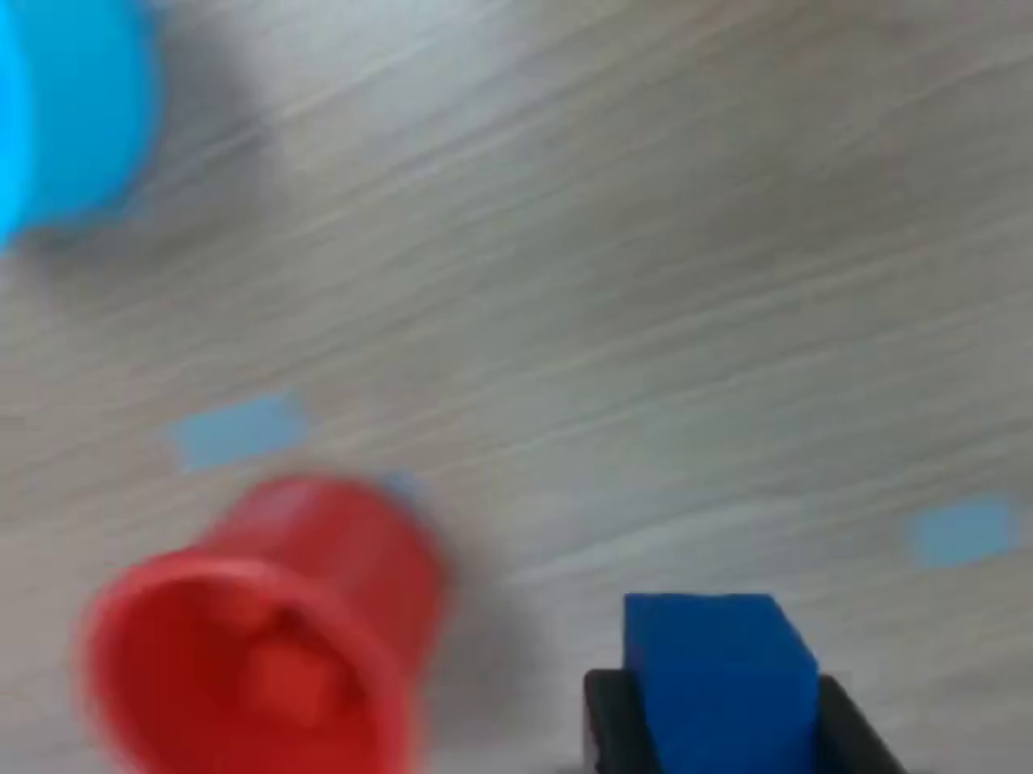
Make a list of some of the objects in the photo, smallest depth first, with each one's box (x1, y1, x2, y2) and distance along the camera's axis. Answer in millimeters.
1. light blue cup: [0, 0, 160, 247]; 239 mm
2. blue tape piece: [912, 495, 1020, 568]; 285 mm
3. blue tape piece: [169, 393, 310, 471]; 317 mm
4. red cup: [84, 474, 445, 774]; 318 mm

